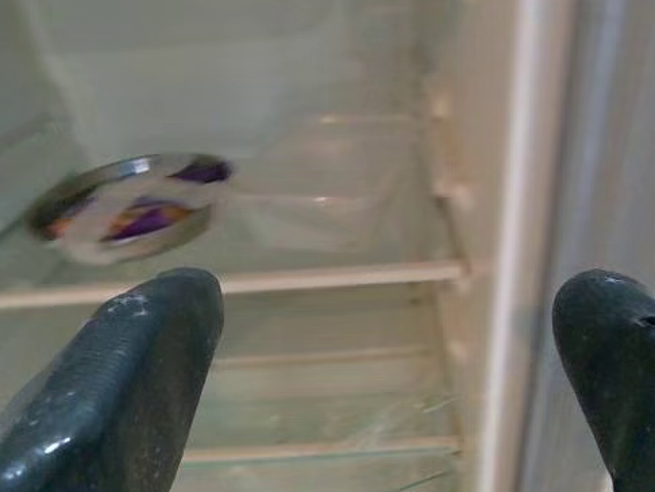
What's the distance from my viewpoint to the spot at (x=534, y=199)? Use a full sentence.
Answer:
The depth at the spot at (x=534, y=199) is 223 millimeters.
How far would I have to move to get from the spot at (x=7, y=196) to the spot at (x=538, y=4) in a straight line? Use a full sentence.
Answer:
Taking depth into account, the spot at (x=7, y=196) and the spot at (x=538, y=4) are 471 millimeters apart.
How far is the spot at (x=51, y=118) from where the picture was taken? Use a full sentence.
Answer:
The distance from the camera to the spot at (x=51, y=118) comes out to 567 millimeters.
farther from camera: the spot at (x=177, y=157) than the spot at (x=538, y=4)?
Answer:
yes
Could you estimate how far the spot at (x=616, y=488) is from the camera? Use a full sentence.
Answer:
From the viewpoint of this photo, the spot at (x=616, y=488) is 79 millimeters away.
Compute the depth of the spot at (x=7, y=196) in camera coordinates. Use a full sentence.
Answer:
The spot at (x=7, y=196) appears at a camera distance of 497 millimeters.
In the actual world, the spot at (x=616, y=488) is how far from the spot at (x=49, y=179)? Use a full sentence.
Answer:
A straight line from the spot at (x=616, y=488) to the spot at (x=49, y=179) would be 573 millimeters long.
